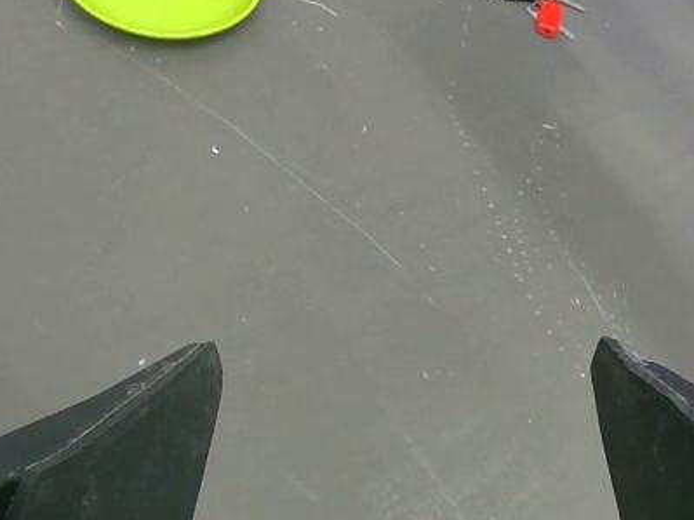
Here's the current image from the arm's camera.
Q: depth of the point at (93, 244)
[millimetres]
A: Depth: 429 mm.
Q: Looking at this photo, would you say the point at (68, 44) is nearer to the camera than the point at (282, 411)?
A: no
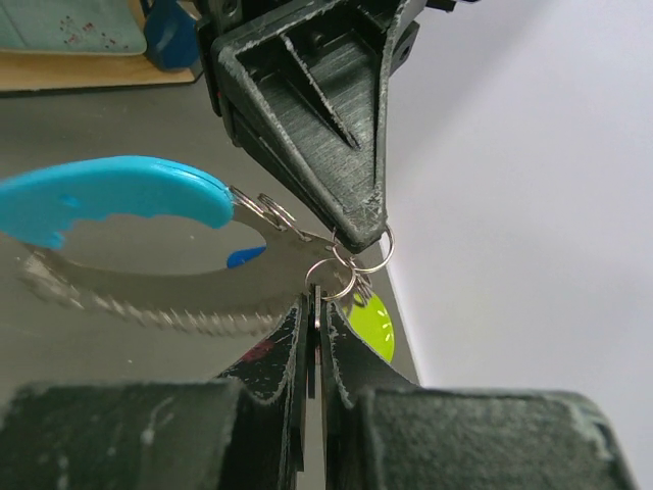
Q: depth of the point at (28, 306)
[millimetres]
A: Depth: 363 mm.
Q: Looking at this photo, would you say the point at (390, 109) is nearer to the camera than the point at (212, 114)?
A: no
